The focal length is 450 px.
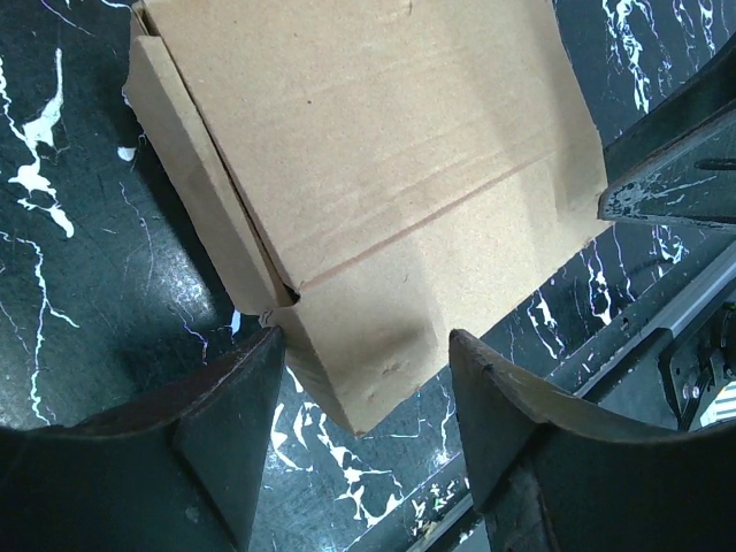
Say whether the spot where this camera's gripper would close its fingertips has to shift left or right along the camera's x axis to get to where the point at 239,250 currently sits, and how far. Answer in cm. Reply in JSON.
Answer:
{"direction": "left", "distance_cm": 3.7}

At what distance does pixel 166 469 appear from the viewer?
66 millimetres

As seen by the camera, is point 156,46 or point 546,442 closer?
point 546,442

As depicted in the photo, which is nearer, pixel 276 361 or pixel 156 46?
pixel 156 46

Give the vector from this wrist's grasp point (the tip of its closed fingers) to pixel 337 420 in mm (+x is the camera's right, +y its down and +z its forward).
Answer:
(-9, 28, 2)

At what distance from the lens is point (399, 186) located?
15.0 cm

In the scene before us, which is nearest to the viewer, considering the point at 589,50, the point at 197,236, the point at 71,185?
the point at 71,185

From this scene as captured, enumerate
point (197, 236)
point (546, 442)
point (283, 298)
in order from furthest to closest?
point (197, 236)
point (283, 298)
point (546, 442)

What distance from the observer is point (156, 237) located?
0.169 m

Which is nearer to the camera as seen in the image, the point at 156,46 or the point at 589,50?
the point at 156,46

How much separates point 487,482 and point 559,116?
164 mm

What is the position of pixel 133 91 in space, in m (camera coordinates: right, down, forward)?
(-0.074, -0.059, 0.140)

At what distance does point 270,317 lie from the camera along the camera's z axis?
14.5 centimetres

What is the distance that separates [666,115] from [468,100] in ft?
0.351

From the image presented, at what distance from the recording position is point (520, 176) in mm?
181

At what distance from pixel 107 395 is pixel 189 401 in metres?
0.099

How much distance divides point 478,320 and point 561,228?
0.064 metres

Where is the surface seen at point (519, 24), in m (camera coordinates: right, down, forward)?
(0.065, -0.111, 0.193)

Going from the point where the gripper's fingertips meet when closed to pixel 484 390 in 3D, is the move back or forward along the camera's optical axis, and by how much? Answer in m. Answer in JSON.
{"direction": "back", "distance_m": 0.044}

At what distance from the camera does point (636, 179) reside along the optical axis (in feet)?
0.569

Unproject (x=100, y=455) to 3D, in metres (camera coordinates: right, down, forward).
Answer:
(-0.030, 0.020, 0.050)

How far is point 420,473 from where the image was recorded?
23.3 centimetres

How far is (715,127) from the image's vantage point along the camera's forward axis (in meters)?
0.157

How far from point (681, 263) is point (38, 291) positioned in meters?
0.453

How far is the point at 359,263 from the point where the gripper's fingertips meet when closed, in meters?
0.026

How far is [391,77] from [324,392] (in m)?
0.109

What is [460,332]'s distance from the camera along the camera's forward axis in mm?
139
